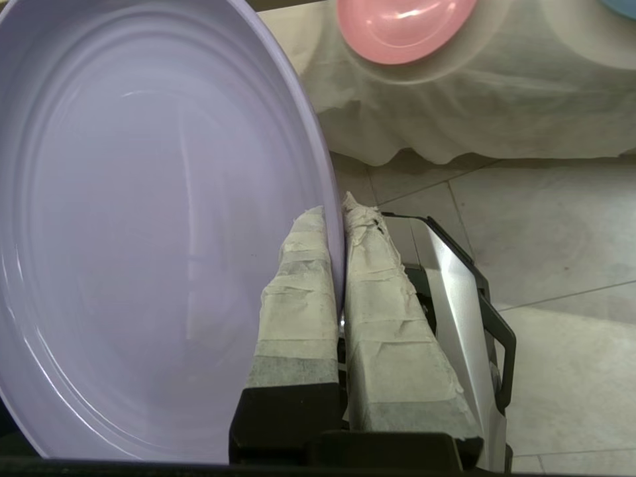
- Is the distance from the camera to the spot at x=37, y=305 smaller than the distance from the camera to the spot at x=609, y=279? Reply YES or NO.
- YES
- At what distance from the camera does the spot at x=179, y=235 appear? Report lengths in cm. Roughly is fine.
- 17 centimetres
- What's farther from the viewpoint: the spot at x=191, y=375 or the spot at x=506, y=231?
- the spot at x=506, y=231
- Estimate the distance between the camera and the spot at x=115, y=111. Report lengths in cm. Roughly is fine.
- 17 centimetres
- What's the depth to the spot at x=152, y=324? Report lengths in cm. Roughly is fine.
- 18 centimetres
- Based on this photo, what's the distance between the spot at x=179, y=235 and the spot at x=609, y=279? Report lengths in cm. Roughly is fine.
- 102 centimetres
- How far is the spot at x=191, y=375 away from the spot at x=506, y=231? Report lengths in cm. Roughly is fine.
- 97 centimetres
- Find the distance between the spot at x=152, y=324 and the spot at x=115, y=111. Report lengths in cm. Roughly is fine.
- 9 centimetres
